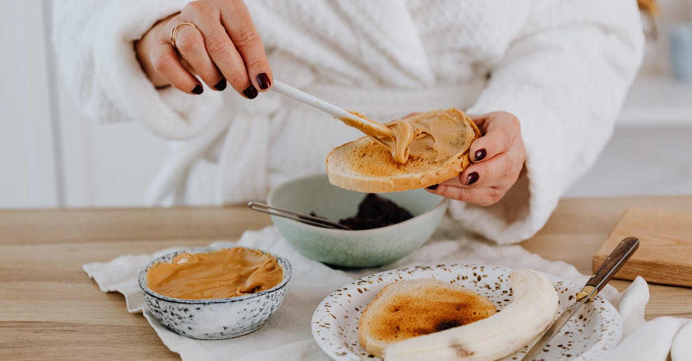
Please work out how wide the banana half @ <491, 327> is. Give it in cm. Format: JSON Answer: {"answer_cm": 2.8}
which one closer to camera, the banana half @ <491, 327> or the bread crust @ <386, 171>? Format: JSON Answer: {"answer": "banana half"}
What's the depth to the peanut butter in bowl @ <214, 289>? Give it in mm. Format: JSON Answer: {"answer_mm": 728}
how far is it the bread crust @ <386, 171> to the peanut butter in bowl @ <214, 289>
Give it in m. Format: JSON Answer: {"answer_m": 0.159}
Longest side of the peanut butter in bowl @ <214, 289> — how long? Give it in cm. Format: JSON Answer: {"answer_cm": 10.7}
